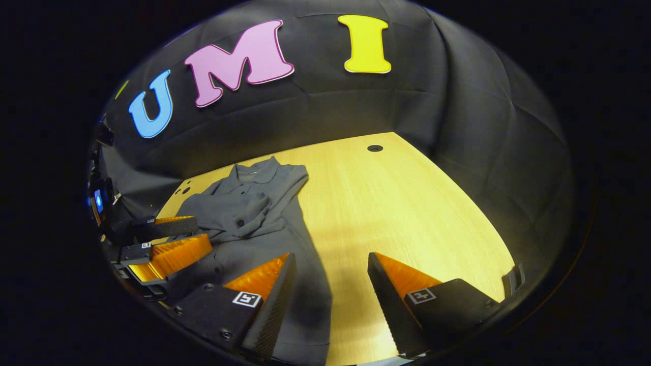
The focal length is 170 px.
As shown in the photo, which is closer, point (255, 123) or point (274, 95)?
point (274, 95)

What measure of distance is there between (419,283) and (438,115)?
71.2 cm

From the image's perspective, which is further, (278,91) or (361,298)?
(278,91)

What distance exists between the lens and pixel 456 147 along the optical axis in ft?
1.54

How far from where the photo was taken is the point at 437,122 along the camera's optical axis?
518mm

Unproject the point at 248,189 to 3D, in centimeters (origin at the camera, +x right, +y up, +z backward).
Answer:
(-24.2, -0.6, -47.4)

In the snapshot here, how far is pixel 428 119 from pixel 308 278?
0.73 meters

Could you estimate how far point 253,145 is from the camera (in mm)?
585

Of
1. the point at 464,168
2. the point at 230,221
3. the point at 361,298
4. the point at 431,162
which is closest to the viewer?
the point at 361,298

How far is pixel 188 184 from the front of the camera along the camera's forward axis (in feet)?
1.98

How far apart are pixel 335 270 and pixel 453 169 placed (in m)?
0.62

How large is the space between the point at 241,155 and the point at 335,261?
1.970 feet

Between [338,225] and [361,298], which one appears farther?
[338,225]

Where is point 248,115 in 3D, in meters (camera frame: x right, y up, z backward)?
(-0.268, 0.282, -0.468)

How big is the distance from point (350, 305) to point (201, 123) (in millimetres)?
720

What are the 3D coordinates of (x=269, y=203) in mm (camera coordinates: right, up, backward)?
(-131, -42, -364)

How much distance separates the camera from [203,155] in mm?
555

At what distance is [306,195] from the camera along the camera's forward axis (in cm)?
38.7

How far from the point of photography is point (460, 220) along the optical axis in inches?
8.73

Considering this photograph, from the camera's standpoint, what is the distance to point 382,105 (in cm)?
51.6

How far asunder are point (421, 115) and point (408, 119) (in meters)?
0.06

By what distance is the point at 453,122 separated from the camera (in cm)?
43.8

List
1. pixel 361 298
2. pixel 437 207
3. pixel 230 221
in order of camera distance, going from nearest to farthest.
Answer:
pixel 361 298 < pixel 437 207 < pixel 230 221
